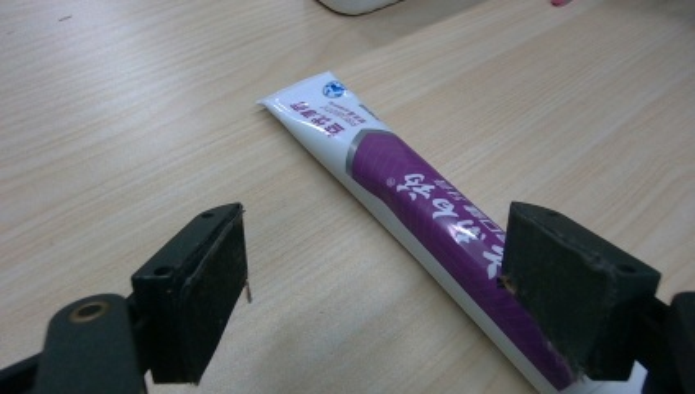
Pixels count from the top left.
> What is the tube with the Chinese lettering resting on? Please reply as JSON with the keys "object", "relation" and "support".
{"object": "tube", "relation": "on", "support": "light wood-grain tabletop"}
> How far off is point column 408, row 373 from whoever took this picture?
About 11.9 cm.
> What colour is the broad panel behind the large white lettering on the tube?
The panel is purple.
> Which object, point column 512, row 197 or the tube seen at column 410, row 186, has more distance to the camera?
Point column 512, row 197.
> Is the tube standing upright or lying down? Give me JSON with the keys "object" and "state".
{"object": "tube", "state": "lying down"}
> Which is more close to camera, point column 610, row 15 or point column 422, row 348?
Point column 422, row 348.
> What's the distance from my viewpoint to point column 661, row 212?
About 15.8 cm.
